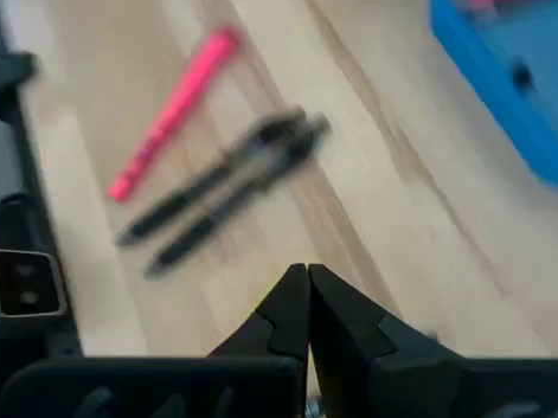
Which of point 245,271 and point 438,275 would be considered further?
point 245,271

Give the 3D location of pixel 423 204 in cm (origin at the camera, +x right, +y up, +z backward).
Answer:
(7.3, 0.2, -19.8)

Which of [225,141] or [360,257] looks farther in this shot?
[225,141]

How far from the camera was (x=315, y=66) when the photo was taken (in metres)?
0.235

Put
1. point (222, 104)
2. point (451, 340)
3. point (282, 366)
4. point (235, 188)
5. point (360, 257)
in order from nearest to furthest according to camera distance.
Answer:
1. point (282, 366)
2. point (451, 340)
3. point (360, 257)
4. point (235, 188)
5. point (222, 104)

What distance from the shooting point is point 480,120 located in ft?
0.656

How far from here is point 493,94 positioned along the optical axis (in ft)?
0.592

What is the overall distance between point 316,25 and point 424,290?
16.8cm

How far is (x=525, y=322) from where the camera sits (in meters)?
0.174

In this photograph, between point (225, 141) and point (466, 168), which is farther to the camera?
point (225, 141)

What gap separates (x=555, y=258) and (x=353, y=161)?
0.338 ft

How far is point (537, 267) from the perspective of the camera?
17.7 cm

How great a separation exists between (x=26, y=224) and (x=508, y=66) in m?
0.309

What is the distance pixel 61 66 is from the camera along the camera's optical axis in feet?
0.977

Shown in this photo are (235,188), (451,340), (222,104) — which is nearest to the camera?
(451,340)

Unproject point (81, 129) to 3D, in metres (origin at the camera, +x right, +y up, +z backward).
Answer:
(-0.143, 0.057, -0.276)

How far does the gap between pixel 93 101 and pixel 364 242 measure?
0.218 m

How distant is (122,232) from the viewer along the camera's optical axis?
244 millimetres

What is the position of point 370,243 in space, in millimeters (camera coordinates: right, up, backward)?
(47, -18, -201)

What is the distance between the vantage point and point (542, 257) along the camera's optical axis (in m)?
0.178

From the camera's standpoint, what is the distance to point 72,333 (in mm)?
237

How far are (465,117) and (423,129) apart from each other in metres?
0.021

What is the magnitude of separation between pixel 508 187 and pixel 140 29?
0.263 m
